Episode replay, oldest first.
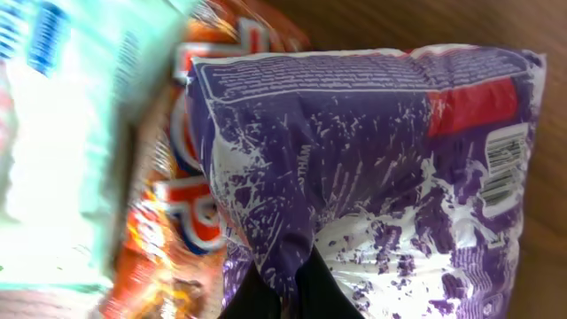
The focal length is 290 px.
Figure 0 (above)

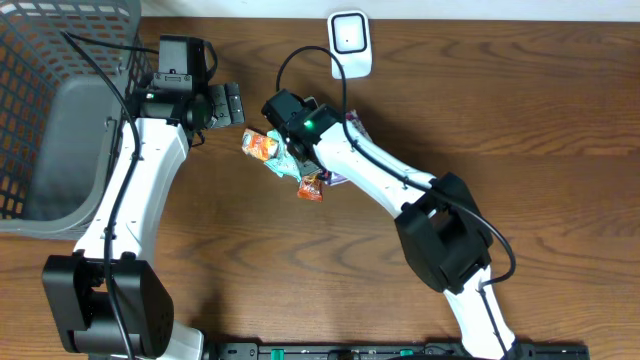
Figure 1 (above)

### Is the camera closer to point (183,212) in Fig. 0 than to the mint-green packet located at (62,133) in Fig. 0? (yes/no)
No

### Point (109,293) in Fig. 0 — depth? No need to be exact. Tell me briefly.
Somewhere near 11 centimetres.

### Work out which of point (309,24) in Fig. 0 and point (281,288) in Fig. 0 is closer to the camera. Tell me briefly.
It's point (281,288) in Fig. 0.

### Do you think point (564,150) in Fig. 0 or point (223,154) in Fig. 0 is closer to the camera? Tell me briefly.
Point (223,154) in Fig. 0 is in front.

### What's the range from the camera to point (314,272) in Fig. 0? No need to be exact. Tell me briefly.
About 7 centimetres.

